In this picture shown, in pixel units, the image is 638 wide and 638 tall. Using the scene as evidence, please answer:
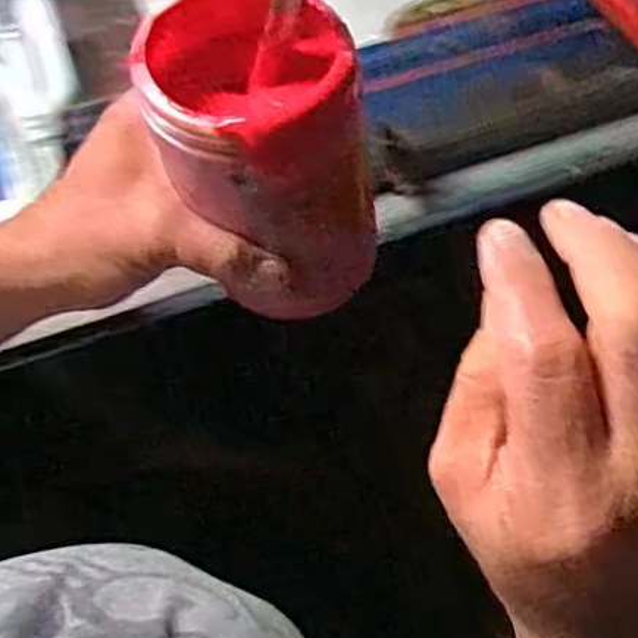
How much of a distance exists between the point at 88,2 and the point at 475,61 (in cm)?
34.0

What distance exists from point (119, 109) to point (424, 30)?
405mm

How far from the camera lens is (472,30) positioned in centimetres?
76.1

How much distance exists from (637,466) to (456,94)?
21.95 inches

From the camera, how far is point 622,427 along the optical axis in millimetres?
234

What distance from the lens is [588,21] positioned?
2.497ft

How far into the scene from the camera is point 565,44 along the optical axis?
75.3 centimetres

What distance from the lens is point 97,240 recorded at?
1.361 ft

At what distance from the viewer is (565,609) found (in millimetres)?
287

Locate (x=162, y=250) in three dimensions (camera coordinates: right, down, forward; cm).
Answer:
(-7.0, -3.2, 41.3)

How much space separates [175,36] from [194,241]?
93 millimetres

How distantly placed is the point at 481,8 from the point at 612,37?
0.119 meters

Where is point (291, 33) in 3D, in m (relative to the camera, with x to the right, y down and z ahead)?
(-0.011, -0.128, 0.394)

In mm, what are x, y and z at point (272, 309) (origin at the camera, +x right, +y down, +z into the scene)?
(-23, -6, 476)

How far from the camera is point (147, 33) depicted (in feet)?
1.301

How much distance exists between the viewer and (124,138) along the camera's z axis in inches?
17.14

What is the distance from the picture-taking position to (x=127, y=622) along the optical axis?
43.7 cm

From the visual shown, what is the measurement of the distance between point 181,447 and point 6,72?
13.89 inches
